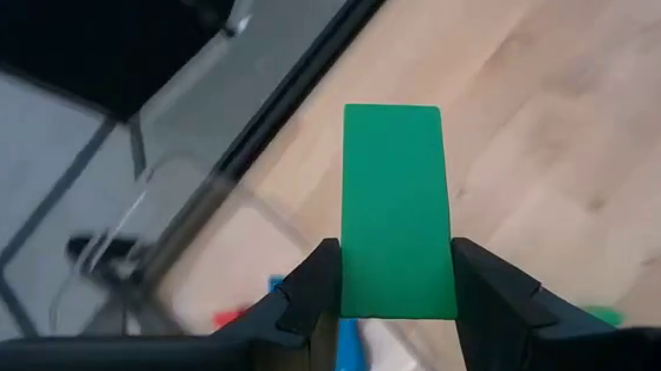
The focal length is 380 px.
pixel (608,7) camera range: 0.295 m
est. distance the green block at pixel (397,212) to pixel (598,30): 0.305 m
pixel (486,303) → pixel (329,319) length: 0.031 m
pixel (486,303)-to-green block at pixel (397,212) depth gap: 0.029 m
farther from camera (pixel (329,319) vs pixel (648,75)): pixel (648,75)
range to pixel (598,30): 0.294 m
